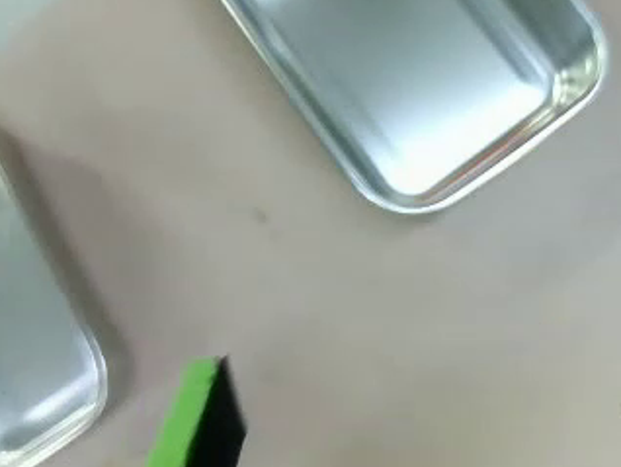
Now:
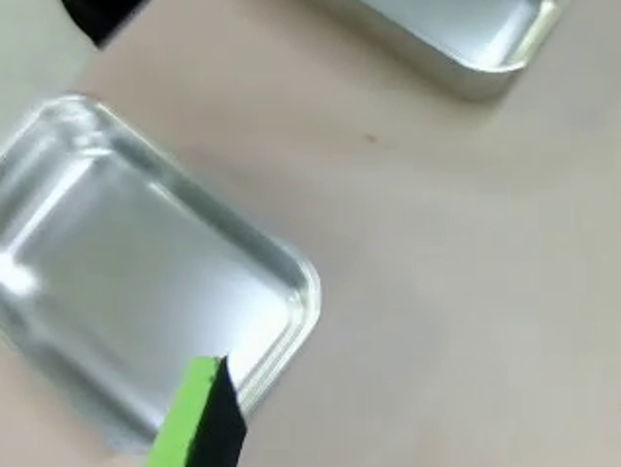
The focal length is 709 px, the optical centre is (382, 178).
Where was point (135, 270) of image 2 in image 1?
[2, 269]
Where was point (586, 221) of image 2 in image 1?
[480, 394]
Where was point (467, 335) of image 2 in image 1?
[291, 464]
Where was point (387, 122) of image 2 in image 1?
[294, 199]
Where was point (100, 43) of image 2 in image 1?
out of view
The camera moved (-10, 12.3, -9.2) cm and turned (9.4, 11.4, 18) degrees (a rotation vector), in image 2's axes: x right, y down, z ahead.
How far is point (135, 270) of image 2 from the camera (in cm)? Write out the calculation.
In image 1: (2, 269)
Lens distortion: too large to triangulate
Depth by eye ~ 37.9 cm
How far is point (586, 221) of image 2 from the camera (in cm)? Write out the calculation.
In image 1: (480, 394)
Lens distortion: too large to triangulate
Depth by eye ~ 41.1 cm
